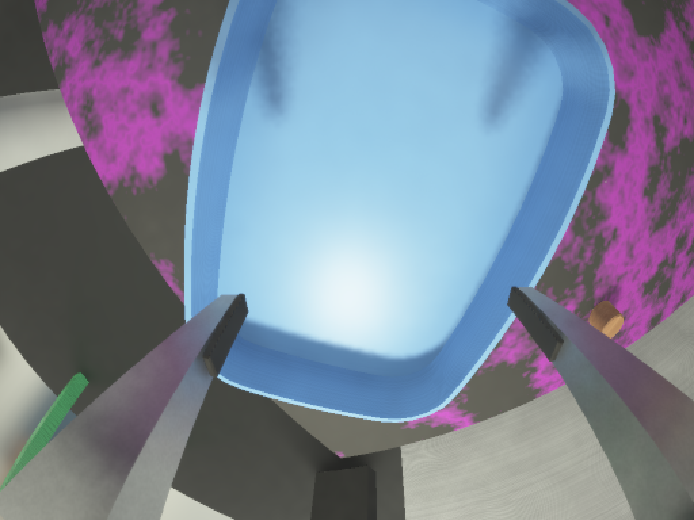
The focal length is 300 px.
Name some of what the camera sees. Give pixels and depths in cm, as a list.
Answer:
- cylinder (606, 318): 16.4 cm
- tray (386, 187): 14.8 cm

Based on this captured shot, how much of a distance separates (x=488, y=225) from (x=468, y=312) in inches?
2.30

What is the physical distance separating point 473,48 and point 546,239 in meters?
0.101

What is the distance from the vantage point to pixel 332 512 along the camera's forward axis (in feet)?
5.406

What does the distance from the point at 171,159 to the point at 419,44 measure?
14.8 centimetres

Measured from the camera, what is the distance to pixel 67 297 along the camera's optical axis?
4.359 feet

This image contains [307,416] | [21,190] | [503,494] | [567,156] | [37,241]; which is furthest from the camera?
[37,241]

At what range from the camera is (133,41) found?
11.0cm

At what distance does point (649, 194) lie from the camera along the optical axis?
5.31 inches

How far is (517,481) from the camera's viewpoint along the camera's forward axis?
1.101 feet

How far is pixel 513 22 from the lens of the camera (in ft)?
0.331

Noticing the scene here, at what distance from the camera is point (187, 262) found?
0.420 ft

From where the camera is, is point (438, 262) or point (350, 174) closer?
point (350, 174)

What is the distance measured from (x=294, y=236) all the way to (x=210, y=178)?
0.188ft

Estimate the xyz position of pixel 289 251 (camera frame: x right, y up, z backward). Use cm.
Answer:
(-3.3, 0.5, -16.7)

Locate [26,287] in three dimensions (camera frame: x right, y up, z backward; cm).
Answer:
(-254.8, -22.1, -134.9)

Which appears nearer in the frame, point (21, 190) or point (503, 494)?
point (503, 494)

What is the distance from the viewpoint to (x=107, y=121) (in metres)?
0.133
